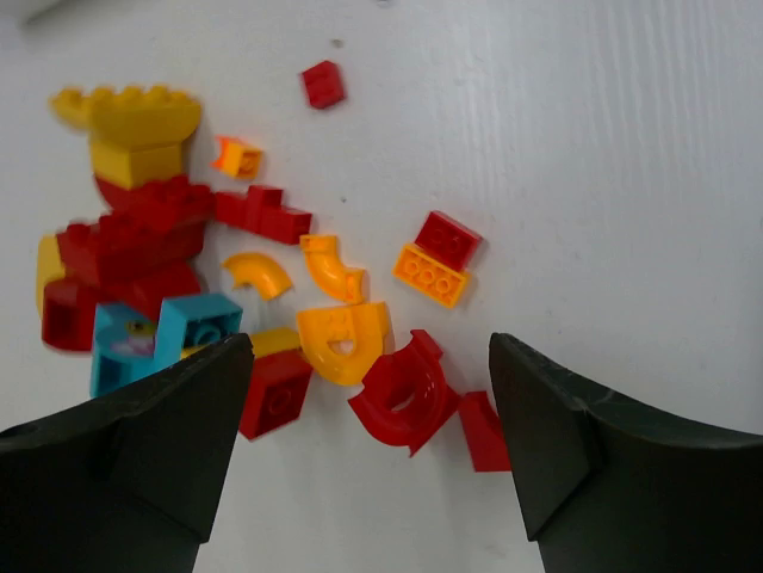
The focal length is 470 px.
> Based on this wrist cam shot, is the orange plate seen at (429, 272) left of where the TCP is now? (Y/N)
N.
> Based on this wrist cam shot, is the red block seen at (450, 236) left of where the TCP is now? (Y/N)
N.
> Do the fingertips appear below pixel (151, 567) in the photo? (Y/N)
N.
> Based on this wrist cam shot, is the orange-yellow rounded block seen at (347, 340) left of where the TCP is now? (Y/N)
Y.
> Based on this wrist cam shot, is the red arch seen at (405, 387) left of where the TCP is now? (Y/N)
N.
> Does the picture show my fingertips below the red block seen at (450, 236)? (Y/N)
Y.
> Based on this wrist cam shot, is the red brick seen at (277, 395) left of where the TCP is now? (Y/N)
Y.
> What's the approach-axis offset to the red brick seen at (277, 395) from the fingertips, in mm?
16 mm.
